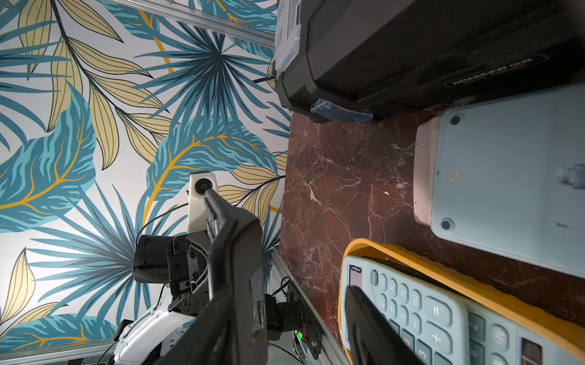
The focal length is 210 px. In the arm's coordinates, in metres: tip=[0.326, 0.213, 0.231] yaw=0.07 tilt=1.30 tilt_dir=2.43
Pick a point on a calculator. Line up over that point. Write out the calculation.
Calculator: pixel (454, 332)
Where the gripper would land: (533, 274)
Error right in the image ≈ -0.037 m
Error up in the image ≈ -0.045 m
Image right, in the arm's axes = (cos(yaw), sin(yaw)) = (cos(0.07), sin(0.07)) = (0.998, 0.070)
Image up, in the arm's axes = (-sin(yaw), cos(yaw)) = (-0.070, 0.998)
Move = error right * image right + error up * image up = -0.037 * (0.998, 0.070) + (-0.045) * (-0.070, 0.998) = (-0.034, -0.048) m
Target = tip + move = (0.326, 0.213) + (-0.034, -0.048) = (0.292, 0.165) m
Length of the move = sqrt((-0.034)^2 + (-0.048)^2) = 0.059 m
Lined up to begin with (within 0.02 m)? 0.059 >= 0.02, so no
